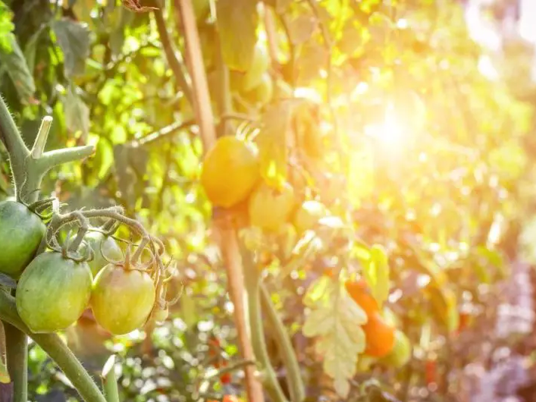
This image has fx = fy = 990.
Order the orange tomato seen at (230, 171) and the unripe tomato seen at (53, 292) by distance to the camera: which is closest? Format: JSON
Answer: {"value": "unripe tomato"}
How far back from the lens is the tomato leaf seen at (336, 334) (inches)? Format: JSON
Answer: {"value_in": 37.2}
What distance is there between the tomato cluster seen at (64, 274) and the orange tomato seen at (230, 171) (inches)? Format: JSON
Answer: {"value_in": 14.9}
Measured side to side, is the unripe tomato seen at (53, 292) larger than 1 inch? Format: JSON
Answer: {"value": true}
